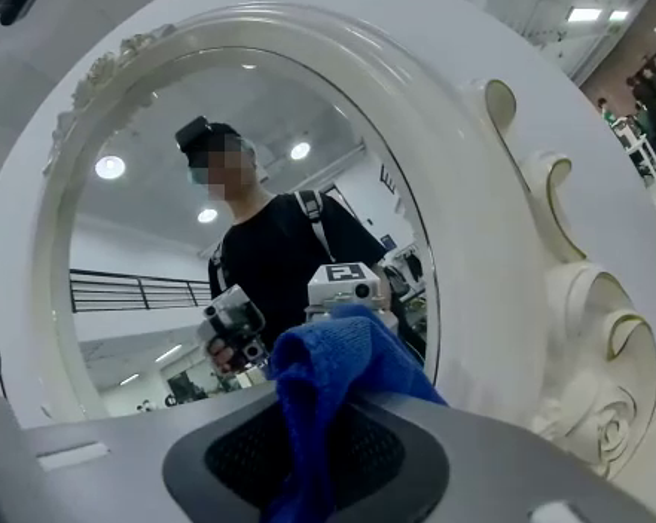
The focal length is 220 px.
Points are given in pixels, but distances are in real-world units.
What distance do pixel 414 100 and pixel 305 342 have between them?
0.500 ft

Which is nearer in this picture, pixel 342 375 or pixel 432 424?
pixel 432 424

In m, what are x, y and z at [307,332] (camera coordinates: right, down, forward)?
(-0.008, 0.027, 0.082)

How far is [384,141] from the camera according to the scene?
15.1cm

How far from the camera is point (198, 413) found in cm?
6.1

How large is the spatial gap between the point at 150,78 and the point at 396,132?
36.0 centimetres

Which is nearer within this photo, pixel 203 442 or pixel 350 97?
pixel 203 442

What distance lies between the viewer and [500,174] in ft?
0.326

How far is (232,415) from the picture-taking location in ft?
0.207

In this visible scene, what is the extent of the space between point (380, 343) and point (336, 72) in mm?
190

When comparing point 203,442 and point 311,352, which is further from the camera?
point 311,352

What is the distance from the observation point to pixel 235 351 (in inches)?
11.12

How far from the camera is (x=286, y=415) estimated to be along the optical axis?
7.4 centimetres

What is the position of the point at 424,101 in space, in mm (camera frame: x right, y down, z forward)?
(61, -99, 119)

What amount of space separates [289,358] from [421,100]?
0.161 m

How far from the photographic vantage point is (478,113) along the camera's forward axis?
105 mm

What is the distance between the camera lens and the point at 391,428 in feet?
0.203
